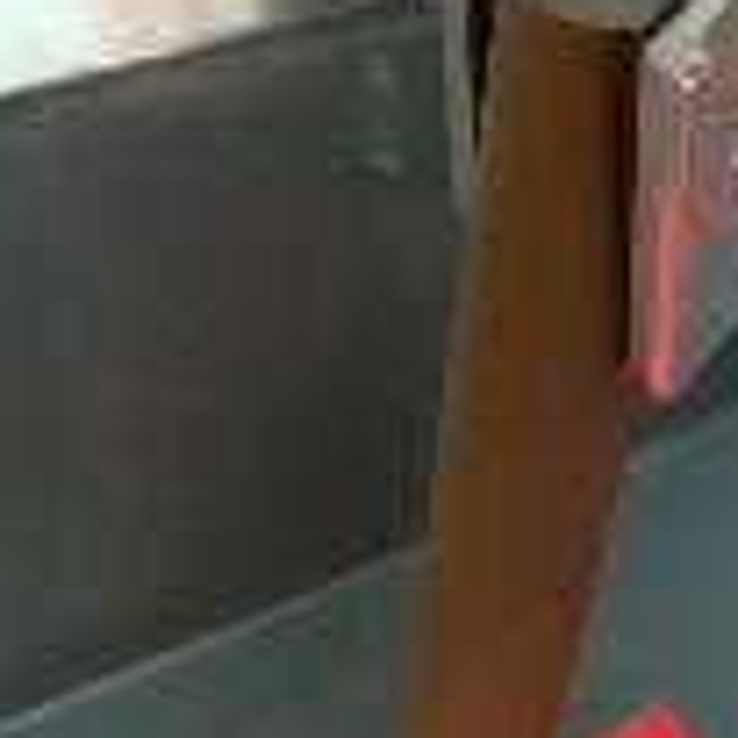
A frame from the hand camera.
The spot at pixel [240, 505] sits 0.378 m from the camera.
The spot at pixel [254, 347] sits 0.358 m from the camera.
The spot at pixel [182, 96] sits 0.324 m from the camera.
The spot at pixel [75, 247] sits 0.329 m from the camera.
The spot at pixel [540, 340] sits 0.139 m from the camera.
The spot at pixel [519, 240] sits 0.134 m from the camera.
